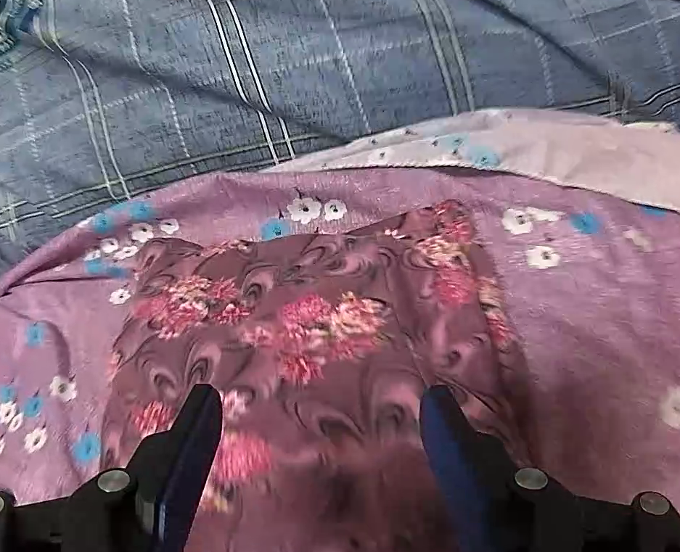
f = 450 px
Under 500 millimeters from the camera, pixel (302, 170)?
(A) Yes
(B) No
A
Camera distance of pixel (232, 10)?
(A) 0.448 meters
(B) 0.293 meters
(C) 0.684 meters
B
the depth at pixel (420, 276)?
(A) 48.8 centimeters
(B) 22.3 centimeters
B
